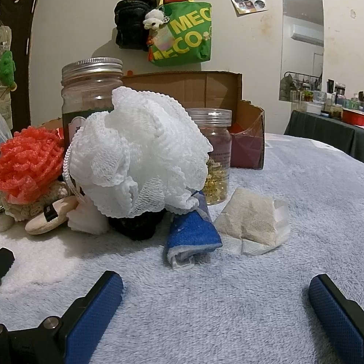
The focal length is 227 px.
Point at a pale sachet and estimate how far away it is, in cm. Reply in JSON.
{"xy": [250, 220], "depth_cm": 14.3}
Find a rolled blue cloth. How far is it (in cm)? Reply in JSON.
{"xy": [190, 239], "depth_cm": 11.9}
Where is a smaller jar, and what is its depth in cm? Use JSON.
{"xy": [215, 157], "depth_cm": 17.5}
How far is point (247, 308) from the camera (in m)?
0.097
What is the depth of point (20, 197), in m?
0.113
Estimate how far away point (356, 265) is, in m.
0.120
